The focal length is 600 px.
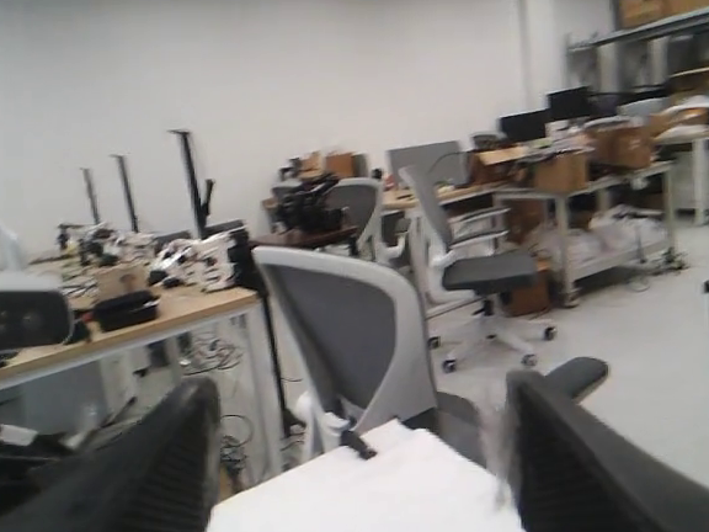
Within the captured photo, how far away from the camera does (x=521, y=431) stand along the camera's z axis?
4.29 inches

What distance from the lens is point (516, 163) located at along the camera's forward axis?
3.75m

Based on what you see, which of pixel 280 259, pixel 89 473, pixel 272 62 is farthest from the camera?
pixel 272 62

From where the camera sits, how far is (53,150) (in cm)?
428.3

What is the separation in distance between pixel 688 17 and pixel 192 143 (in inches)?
181.27

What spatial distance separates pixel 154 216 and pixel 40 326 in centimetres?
469.7

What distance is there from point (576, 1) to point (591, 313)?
3821 millimetres

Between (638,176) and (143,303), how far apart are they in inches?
115.87

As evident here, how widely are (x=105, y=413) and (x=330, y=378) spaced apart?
2.02 meters

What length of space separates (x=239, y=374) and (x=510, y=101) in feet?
12.50

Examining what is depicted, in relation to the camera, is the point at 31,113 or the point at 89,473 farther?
the point at 31,113

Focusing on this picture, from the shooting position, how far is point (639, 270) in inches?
151.34

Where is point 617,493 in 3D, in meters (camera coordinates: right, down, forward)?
(0.033, 0.028, 0.076)

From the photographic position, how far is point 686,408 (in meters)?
2.17

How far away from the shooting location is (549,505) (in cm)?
9.8

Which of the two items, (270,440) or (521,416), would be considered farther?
(270,440)

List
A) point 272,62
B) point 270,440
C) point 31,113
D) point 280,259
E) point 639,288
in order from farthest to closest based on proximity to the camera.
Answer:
point 272,62, point 31,113, point 639,288, point 270,440, point 280,259

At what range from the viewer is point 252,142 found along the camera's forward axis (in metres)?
4.88

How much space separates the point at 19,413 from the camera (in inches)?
113.52

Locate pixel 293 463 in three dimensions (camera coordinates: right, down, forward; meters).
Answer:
(-0.236, 0.765, 2.372)

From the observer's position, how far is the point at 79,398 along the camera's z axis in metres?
2.89

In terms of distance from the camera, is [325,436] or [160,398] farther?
[160,398]

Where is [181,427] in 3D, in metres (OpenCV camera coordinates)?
(-0.027, 0.026, 0.097)
